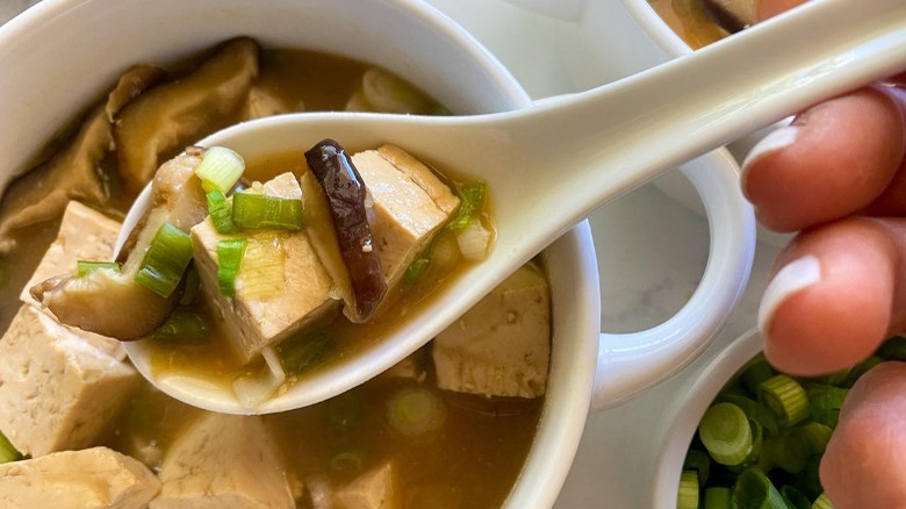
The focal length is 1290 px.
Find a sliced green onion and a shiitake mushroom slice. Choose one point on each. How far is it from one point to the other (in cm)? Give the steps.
Sliced green onion: at (165, 260), depth ≈ 22.0 cm
Shiitake mushroom slice: at (350, 226), depth ≈ 20.7 cm
Gap across the image ≈ 3.3 cm
Depth gap = 22.0 − 20.7 = 1.3 cm
Total distance = √(gap across the image² + depth gap²) = √(3.3² + 1.3²) = 3.5 cm
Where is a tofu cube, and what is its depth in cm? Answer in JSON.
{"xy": [266, 308], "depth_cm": 21.2}
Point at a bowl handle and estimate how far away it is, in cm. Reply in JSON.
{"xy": [703, 305], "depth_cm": 22.4}
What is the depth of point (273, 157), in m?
0.239
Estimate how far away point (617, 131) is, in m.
0.213
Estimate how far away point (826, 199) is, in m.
0.200
